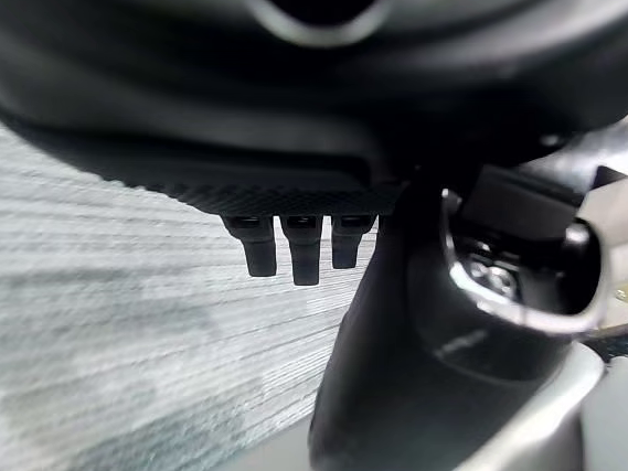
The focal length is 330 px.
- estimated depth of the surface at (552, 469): 81 millimetres
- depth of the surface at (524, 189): 59 millimetres
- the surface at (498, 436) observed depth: 81 millimetres
